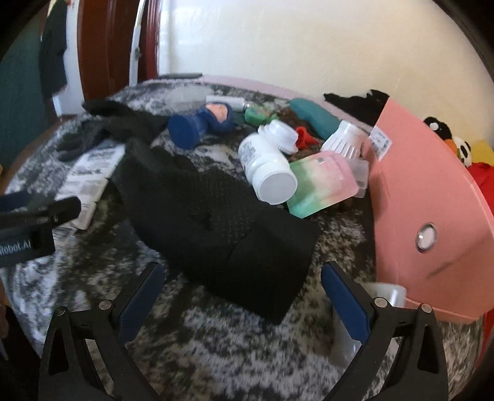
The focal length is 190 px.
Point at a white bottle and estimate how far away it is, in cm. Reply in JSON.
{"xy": [266, 167], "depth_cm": 16.8}
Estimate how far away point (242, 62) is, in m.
0.596
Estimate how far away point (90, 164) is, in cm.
19.8
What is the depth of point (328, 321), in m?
0.128
